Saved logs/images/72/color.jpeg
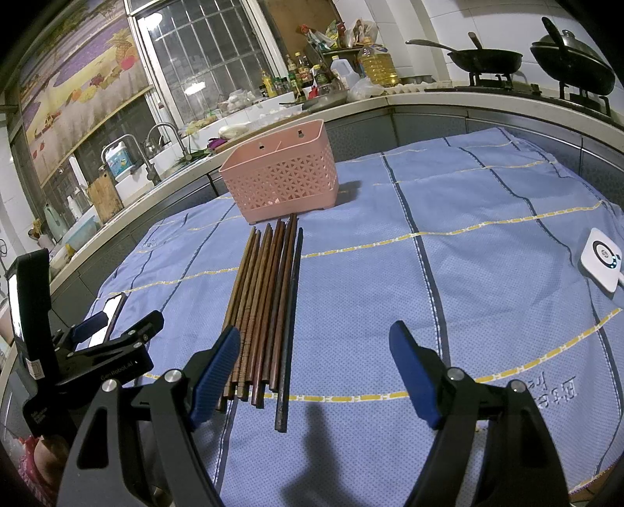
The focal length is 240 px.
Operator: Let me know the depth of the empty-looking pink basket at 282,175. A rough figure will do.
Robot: 31 cm
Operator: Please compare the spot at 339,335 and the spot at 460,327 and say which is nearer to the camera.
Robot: The spot at 460,327
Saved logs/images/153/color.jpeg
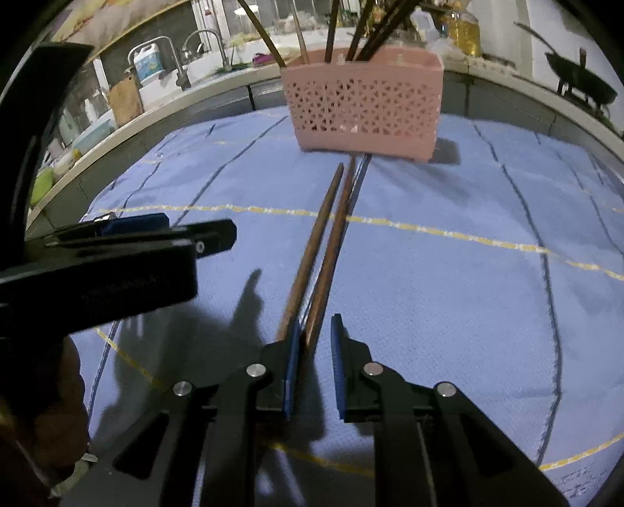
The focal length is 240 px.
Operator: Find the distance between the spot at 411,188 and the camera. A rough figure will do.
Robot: 19 cm
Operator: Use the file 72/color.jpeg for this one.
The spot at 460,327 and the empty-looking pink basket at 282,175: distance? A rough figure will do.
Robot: 28 cm
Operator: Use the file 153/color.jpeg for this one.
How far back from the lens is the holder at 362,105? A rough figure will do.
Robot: 19 cm
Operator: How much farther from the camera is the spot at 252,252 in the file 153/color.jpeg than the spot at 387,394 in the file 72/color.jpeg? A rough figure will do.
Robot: 3 cm
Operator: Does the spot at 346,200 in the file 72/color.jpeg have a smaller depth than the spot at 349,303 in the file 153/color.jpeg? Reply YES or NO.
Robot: NO
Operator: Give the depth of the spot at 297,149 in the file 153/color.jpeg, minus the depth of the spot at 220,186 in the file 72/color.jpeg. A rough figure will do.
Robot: -49 cm
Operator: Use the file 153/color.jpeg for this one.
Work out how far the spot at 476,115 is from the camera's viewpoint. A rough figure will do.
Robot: 58 cm
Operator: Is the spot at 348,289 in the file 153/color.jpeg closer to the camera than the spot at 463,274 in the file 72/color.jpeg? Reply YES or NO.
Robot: YES
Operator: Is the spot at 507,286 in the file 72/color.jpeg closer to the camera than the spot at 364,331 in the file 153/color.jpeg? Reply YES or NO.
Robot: NO
